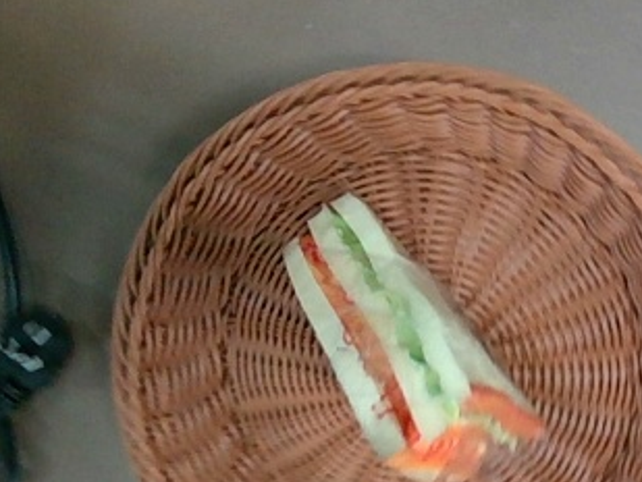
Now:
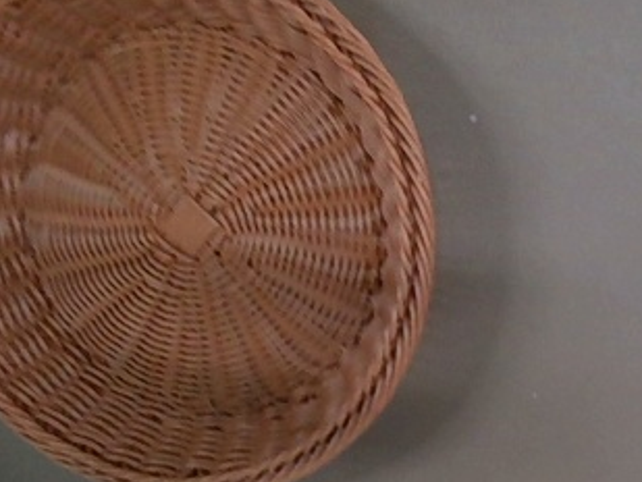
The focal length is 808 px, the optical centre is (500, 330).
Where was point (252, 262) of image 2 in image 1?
hidden
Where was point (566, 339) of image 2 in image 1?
out of view
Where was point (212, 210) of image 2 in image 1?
hidden
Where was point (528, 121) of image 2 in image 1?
out of view
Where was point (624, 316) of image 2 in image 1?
out of view
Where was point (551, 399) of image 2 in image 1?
out of view
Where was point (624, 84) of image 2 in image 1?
out of view
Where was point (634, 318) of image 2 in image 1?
out of view
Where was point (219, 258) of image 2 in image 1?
hidden
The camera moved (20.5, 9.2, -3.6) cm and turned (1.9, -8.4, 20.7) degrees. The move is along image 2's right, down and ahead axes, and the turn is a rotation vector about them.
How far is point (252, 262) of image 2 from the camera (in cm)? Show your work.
In image 1: hidden, so can't triangulate
Depth by eye ≈ 45.2 cm
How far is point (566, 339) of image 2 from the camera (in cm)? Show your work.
In image 1: out of view, so can't triangulate
Depth by eye ≈ 45.1 cm
